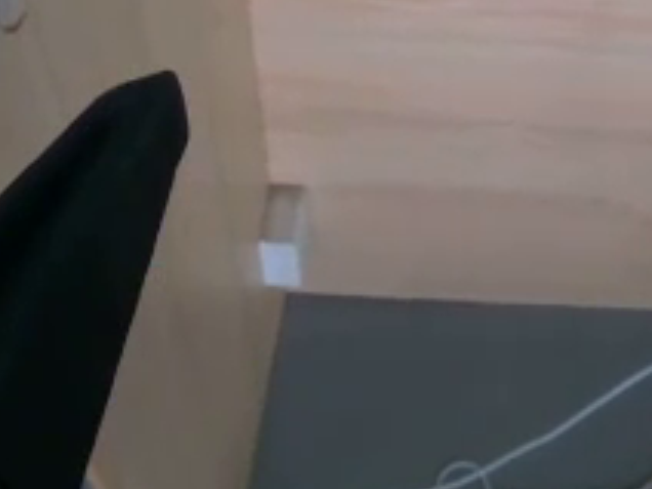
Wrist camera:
Please determine whether the spot at <244, 229> is closer to the camera than the spot at <472, 395>. (yes/no)

yes

Guess how far the spot at <379, 216> is from the lens. I need it in cm. Roughly is fine. Digits only.

117

Estimate depth: the spot at <493, 302>. I need it in cm. Roughly is fine. Digits only.

127

Where along the depth axis is the spot at <521, 124>, counting from the camera? I need it in cm. Roughly is fine. Digits only.

104

Work out how far the spot at <472, 395> is from the spot at <379, 216>. I need it in cm. Roughly is fine. Digits only.

24

